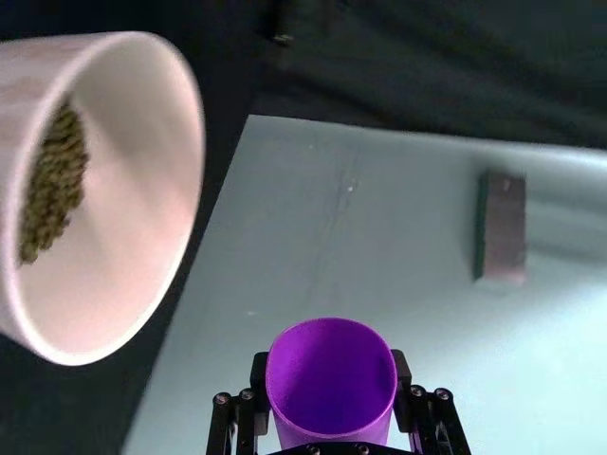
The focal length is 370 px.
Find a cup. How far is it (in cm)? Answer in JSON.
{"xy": [72, 305], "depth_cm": 17.2}
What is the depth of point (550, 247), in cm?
80.3
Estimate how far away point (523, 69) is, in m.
0.743
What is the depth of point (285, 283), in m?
0.754
